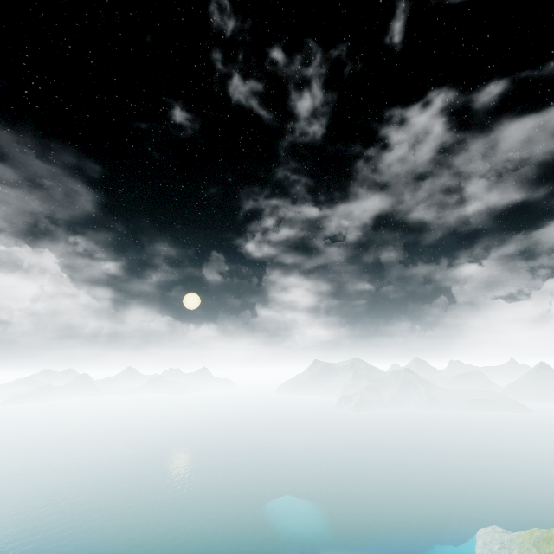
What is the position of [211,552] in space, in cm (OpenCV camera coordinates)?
(-1833, 7732, 7769)

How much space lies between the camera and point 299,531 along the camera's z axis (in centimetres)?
7750

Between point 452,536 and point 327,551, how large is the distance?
3573 cm

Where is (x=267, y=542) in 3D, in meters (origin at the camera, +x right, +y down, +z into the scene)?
(-2.79, 74.29, 77.56)

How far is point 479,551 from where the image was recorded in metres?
61.9

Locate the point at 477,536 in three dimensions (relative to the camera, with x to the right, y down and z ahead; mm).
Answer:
(49058, 63468, 67812)

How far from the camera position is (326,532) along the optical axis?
77.6 m

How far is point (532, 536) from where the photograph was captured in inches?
2162

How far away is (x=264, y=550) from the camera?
75.5 metres

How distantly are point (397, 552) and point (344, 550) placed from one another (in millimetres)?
13350

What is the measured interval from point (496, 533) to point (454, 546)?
1010 centimetres

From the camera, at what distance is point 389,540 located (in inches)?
3039

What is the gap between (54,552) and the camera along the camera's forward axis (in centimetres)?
7694

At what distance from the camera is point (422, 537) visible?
7725 cm

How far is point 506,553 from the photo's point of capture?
2250 inches
